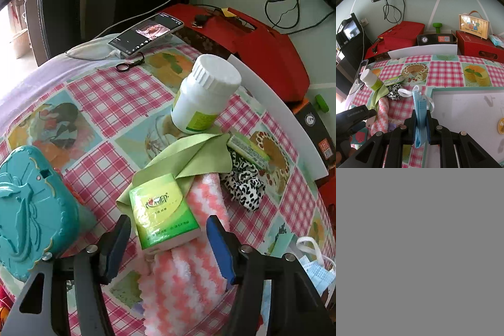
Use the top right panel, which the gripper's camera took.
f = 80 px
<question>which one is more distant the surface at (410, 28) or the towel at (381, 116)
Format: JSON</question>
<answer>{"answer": "surface at (410, 28)"}</answer>
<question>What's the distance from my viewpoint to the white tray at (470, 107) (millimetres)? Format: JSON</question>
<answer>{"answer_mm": 180}</answer>
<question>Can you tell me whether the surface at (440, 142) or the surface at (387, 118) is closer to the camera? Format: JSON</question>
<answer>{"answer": "surface at (440, 142)"}</answer>
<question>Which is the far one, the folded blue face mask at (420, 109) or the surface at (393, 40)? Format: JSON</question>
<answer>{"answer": "surface at (393, 40)"}</answer>
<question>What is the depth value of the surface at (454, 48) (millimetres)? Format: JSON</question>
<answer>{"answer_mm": 345}</answer>
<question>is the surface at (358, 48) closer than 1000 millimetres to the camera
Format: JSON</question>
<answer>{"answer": true}</answer>
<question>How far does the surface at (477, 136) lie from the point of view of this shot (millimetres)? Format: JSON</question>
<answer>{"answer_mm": 125}</answer>
